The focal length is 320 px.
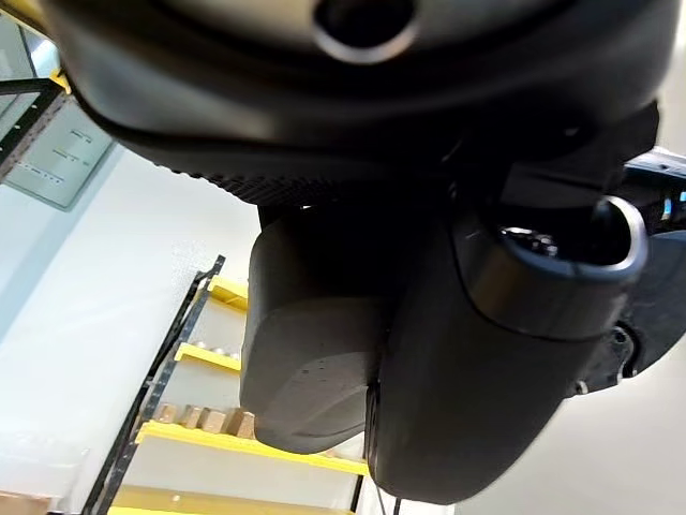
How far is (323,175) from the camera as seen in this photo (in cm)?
6.5

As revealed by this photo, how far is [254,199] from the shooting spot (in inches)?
3.03

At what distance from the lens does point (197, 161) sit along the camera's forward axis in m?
0.061

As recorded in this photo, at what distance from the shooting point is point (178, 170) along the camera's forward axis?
0.211 ft

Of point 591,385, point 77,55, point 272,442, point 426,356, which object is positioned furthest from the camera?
point 591,385

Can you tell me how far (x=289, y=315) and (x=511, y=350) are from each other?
5.4cm

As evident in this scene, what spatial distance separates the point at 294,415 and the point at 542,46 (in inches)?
4.60

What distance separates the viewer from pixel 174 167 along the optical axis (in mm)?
64

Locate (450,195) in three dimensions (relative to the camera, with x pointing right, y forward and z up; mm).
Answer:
(18, 62, 14)

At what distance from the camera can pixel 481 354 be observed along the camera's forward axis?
0.062 metres

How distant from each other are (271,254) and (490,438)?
7.3cm

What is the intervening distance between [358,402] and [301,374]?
24mm

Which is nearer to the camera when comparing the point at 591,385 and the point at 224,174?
the point at 224,174

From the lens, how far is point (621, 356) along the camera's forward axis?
0.192m

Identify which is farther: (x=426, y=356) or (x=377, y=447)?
(x=377, y=447)

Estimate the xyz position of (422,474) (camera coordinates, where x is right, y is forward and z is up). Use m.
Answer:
(0.017, 0.086, -0.054)

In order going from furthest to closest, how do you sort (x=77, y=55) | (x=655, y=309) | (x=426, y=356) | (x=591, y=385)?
(x=591, y=385) → (x=655, y=309) → (x=426, y=356) → (x=77, y=55)

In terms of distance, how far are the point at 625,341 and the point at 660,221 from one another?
0.073 meters

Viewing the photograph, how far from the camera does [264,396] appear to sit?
0.105m

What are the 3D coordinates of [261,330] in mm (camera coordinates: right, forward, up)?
(-26, 88, -17)

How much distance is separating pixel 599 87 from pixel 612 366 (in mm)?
210

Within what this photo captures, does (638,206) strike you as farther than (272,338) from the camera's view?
Yes

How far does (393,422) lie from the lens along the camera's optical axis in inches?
3.30
